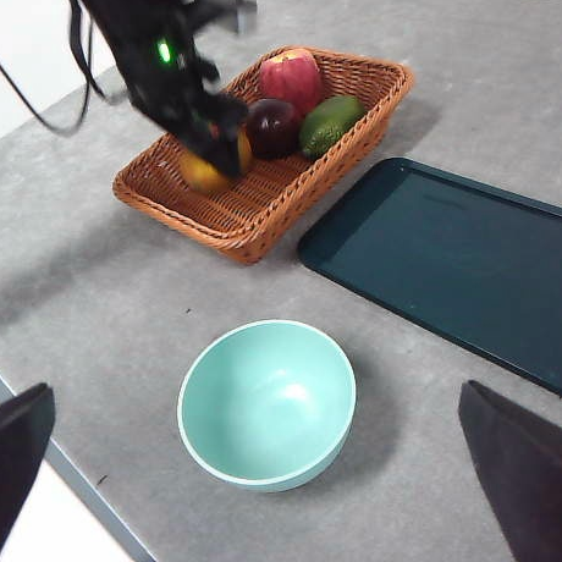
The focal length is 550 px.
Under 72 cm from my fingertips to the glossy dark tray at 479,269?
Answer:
yes
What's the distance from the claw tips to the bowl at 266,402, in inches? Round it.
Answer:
12 in
